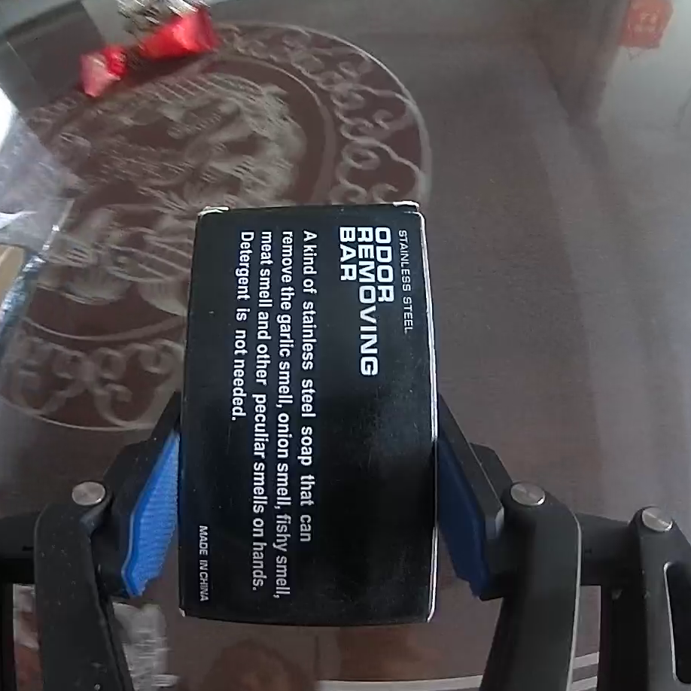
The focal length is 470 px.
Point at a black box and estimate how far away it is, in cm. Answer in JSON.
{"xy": [310, 401], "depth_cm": 10.4}
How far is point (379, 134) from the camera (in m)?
0.265
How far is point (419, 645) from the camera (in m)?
0.146
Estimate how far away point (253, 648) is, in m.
0.156
